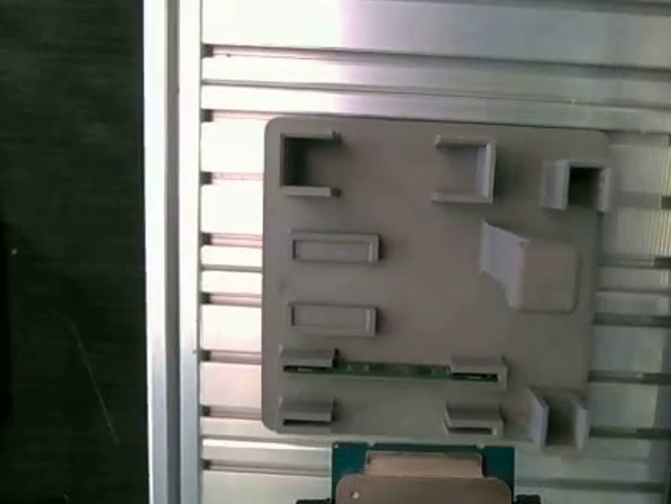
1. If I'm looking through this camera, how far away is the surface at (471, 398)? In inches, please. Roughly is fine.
About 16in from the camera.
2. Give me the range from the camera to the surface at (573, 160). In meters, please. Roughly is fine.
It's about 0.35m away.
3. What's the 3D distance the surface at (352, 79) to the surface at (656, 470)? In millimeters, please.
Approximately 338mm.
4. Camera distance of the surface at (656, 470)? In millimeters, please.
Its depth is about 411mm.
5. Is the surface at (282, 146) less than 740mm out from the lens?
Yes
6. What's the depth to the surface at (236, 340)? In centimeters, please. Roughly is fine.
Maybe 43cm.
